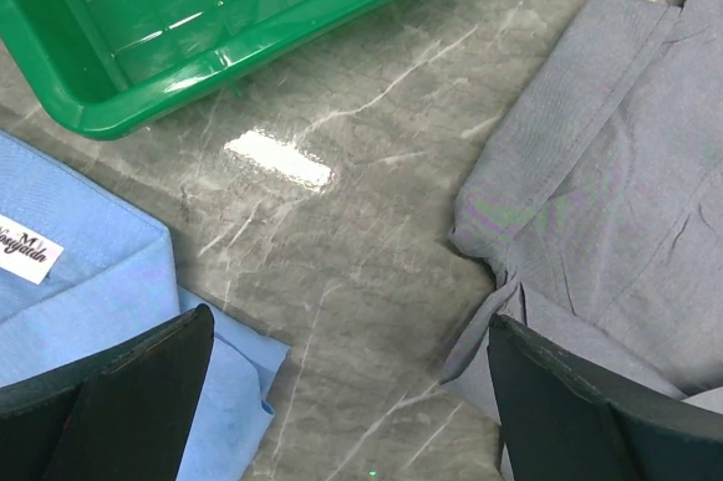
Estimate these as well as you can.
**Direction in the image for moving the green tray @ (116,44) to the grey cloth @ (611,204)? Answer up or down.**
Down.

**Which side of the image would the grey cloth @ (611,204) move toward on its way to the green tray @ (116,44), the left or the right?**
Left.

